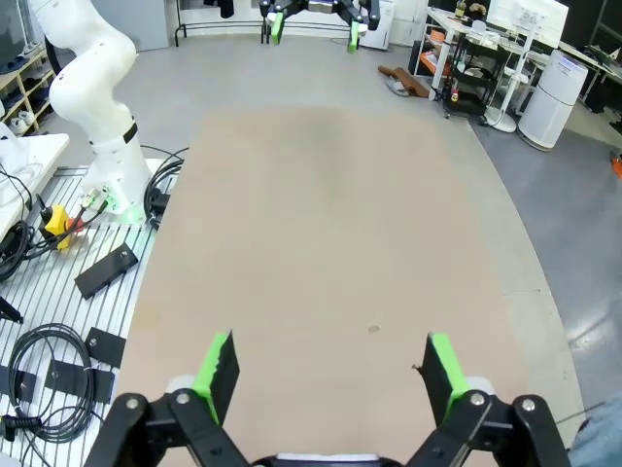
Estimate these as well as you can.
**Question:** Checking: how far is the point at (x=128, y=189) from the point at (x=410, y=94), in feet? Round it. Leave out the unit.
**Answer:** 9

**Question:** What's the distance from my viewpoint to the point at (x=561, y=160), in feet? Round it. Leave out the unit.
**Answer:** 8

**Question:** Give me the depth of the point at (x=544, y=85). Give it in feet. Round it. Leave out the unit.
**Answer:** 7

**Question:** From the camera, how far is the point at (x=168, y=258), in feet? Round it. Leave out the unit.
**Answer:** 2

